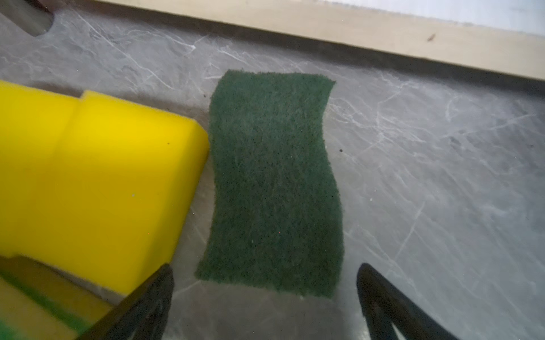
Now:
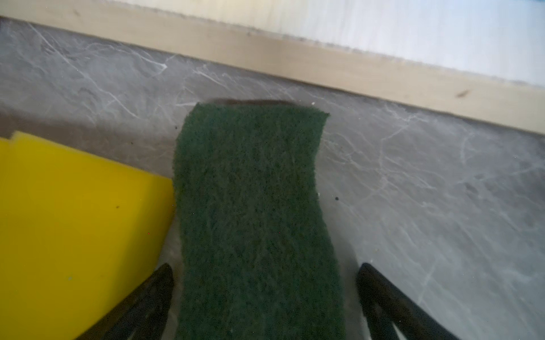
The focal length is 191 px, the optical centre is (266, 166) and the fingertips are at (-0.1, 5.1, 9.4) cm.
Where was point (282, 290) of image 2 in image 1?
[293, 213]
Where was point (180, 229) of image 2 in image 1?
[214, 164]
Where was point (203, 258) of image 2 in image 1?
[231, 186]
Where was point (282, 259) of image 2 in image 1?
[294, 189]
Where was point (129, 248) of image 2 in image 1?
[176, 174]
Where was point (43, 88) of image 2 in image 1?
[92, 66]
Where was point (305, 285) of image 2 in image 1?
[312, 209]
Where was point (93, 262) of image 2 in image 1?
[150, 183]
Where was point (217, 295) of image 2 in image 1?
[242, 213]
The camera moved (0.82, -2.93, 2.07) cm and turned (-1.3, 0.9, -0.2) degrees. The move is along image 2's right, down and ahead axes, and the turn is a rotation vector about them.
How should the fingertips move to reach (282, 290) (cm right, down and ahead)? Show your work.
Match in image 1: (293, 213)
Lens distortion: small
With the camera's turn undone = (293, 213) rotated by (1.3, -0.9, 0.2) degrees = (290, 208)
Parallax in y = 208 - 290 = -82 px
Pixels from centre = 208 - 166 = 42 px
Depth = (focal length * move down - pixels from centre * move ahead) / parallax = (191 * (-2.93) - 42 * 2.07) / (-82) = (-559.63 - 86.94) / (-82) = -646.57 / (-82) = 7.9 cm
Right of the camera ≈ 0.7 cm
Down from the camera ≈ 4.8 cm
Offset = (right, down, depth) - fingertips = (0.7, 4.8, 7.9) - (-0.1, 5.1, 9.4) = (0.8, -0.3, -1.5) cm
Would closing now pinch that exact spot? yes
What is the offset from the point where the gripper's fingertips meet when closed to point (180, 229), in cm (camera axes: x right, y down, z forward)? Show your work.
Match in image 1: (214, 164)
Lens distortion: small
With the camera's turn undone = (214, 164) rotated by (1.3, -0.9, 0.2) degrees = (211, 159)
Parallax in y = 159 - 229 = -70 px
Pixels from centre = 159 - 166 = -7 px
Depth = (focal length * move down - pixels from centre * move ahead) / parallax = (191 * (-2.93) - (-7) * 2.07) / (-70) = (-559.63 - (-14.49)) / (-70) = -545.14 / (-70) = 7.8 cm
Right of the camera ≈ -3.5 cm
Down from the camera ≈ 2.4 cm
Offset = (right, down, depth) - fingertips = (-3.5, 2.4, 7.8) - (-0.1, 5.1, 9.4) = (-3.4, -2.7, -1.6) cm
Would closing now pinch that exact spot? no
